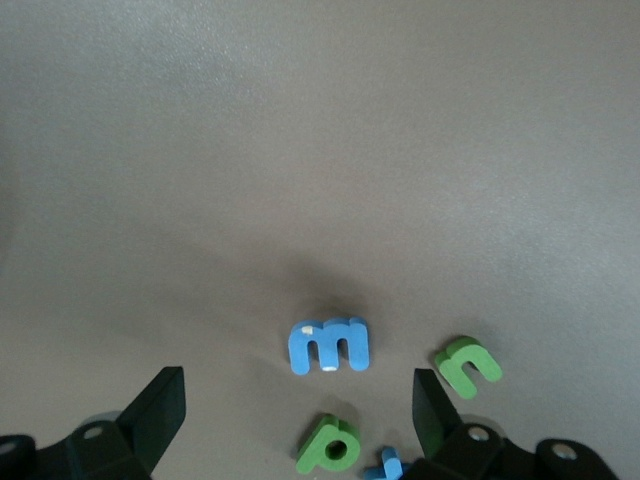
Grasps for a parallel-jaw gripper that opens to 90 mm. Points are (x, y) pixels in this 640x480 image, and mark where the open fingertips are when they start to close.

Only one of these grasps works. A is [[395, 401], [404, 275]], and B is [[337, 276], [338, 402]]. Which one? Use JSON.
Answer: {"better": "B", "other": "misses"}

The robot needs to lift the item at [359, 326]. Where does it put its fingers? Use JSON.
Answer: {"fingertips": [[323, 296], [333, 386]]}

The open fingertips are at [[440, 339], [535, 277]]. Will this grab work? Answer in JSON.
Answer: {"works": false, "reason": "slips"}

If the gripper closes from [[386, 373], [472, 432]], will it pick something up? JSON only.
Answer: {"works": false, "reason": "misses"}

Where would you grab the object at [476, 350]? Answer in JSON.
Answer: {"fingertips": [[427, 392], [506, 337]]}

